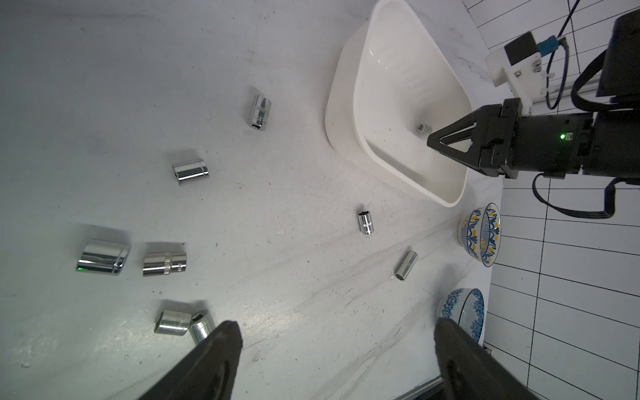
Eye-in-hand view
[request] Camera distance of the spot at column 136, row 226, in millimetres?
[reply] 163
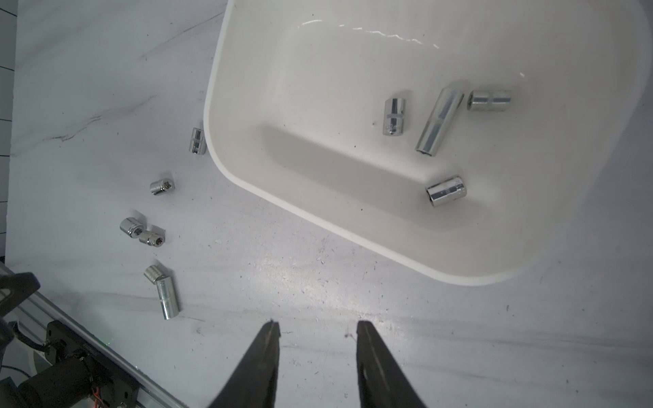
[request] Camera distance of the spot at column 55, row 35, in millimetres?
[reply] 328
